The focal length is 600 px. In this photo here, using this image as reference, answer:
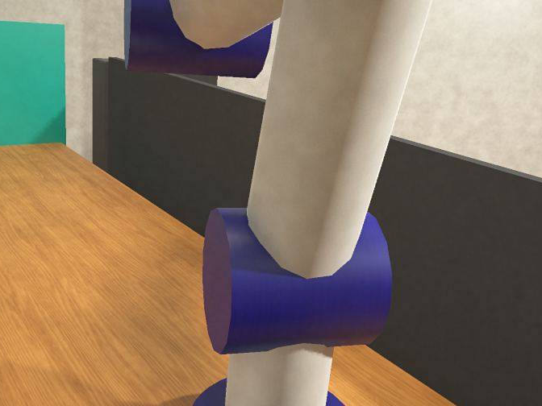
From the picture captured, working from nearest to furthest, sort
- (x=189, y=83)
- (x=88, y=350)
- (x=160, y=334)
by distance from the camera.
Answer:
1. (x=88, y=350)
2. (x=160, y=334)
3. (x=189, y=83)

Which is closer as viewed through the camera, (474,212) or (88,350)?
(88,350)

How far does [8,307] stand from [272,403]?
38.9 cm

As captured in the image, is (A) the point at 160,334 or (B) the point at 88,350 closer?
(B) the point at 88,350

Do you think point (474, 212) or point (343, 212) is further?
point (474, 212)

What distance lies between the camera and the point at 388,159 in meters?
0.783

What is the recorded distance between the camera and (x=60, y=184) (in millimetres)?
1124

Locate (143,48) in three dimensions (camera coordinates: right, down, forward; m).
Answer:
(-0.102, -0.123, 0.474)

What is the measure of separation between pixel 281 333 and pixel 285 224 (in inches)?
3.11

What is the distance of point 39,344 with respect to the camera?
2.010ft

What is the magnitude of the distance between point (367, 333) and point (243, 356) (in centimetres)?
9.1

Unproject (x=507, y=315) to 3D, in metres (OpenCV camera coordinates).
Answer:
(0.264, 0.126, 0.670)

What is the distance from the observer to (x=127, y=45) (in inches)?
19.26

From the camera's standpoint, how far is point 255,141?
3.329 ft

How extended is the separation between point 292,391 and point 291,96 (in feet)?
0.717

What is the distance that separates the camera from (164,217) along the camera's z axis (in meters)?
1.010

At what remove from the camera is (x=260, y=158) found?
377 millimetres

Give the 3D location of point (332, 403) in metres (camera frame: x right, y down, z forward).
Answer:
(0.053, 0.172, 0.510)

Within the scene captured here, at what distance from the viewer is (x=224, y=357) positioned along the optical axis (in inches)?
24.55

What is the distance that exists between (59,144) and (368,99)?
1.230 metres

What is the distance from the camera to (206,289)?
465 millimetres

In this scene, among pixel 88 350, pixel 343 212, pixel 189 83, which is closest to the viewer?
pixel 343 212

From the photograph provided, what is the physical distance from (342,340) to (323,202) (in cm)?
12.0
